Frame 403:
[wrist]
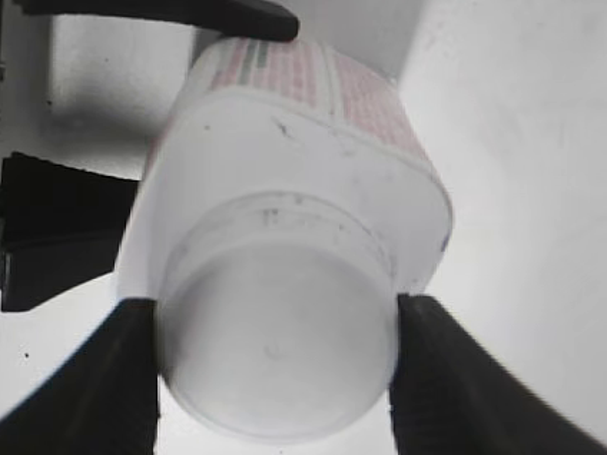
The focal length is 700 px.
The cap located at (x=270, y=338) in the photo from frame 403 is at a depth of 4.3 in.
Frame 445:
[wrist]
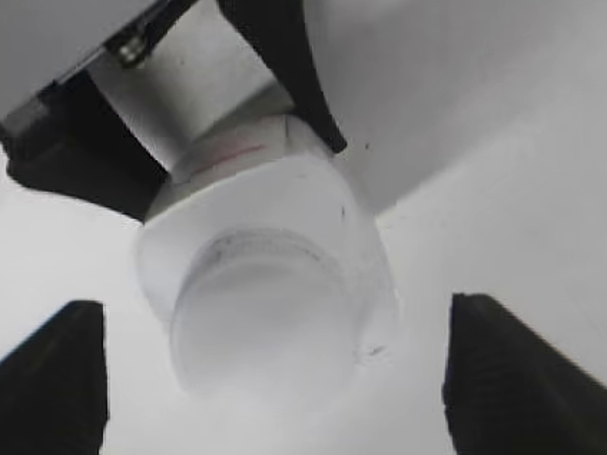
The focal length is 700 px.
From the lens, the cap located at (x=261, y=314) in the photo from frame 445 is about 5.9 in away.
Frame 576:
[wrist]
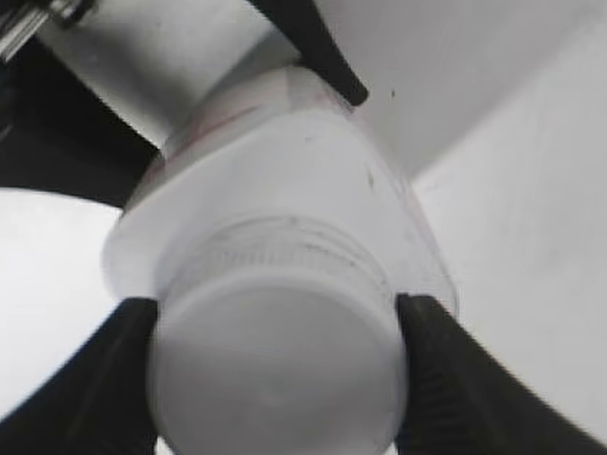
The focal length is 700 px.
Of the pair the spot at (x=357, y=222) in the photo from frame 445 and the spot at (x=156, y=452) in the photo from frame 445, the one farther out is the spot at (x=156, y=452) in the photo from frame 445.
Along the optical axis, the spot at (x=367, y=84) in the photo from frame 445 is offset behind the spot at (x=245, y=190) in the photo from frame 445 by 3.6 in.
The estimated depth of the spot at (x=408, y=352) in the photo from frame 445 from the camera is 11.8 in.
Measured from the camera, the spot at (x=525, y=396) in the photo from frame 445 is 3.6 in away.
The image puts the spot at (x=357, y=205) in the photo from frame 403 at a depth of 4.9 in.
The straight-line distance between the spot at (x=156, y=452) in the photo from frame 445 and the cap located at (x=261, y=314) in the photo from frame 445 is 7.6 in.
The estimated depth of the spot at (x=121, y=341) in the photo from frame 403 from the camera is 3.9 in.
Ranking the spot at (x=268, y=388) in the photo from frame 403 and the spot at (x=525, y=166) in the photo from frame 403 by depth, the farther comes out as the spot at (x=525, y=166) in the photo from frame 403.
